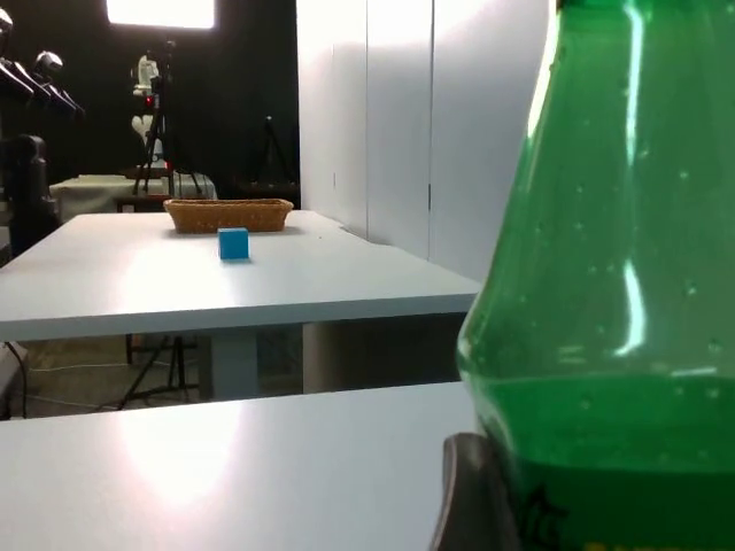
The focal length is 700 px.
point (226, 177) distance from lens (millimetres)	3966
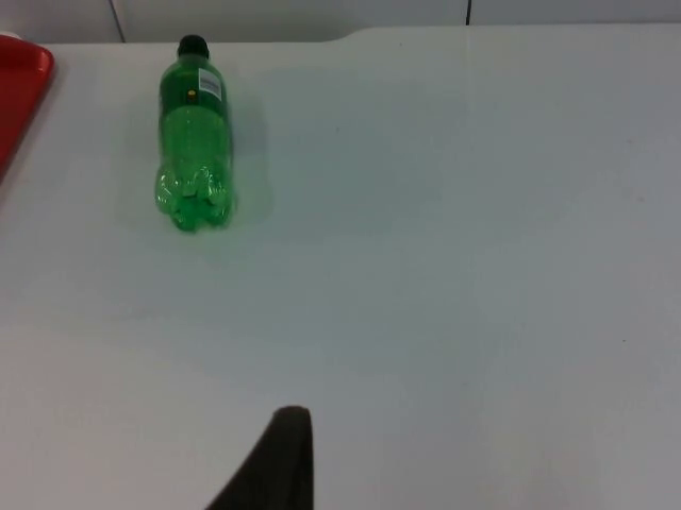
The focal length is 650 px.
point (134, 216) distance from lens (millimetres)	562
